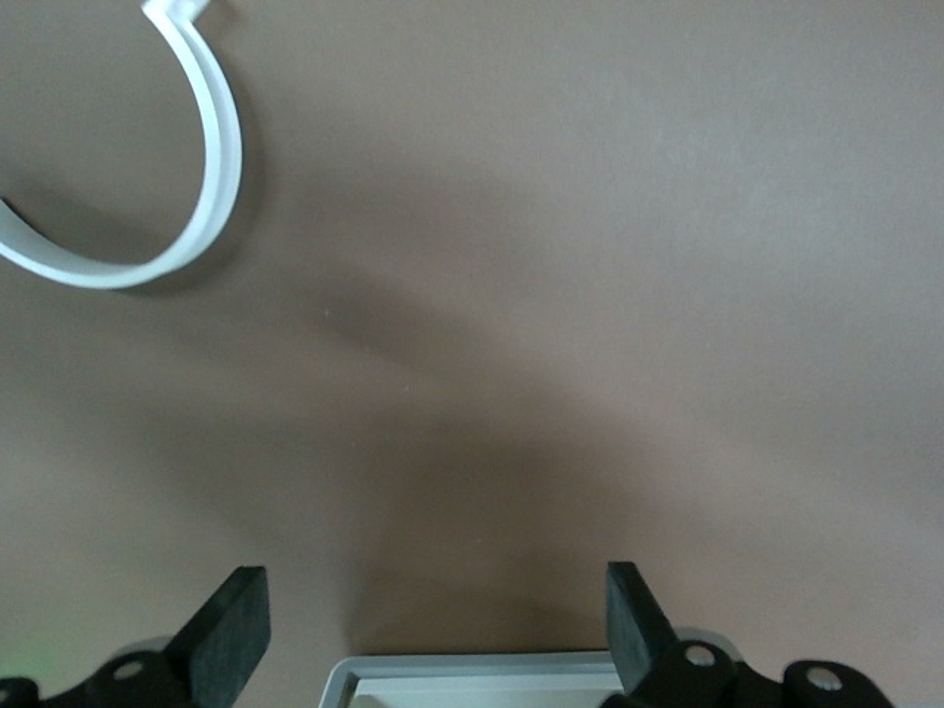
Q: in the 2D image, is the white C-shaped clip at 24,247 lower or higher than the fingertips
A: higher
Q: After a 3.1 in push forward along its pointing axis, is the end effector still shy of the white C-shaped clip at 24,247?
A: yes
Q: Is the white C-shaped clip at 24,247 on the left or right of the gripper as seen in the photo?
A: left
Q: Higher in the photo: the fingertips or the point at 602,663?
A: the fingertips
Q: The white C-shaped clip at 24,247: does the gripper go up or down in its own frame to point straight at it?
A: up
